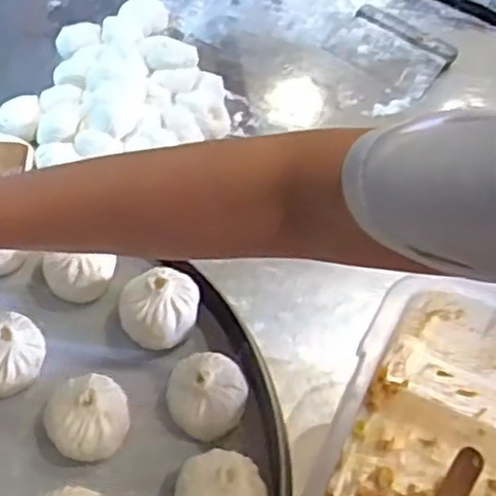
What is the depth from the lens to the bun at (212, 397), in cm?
53.6
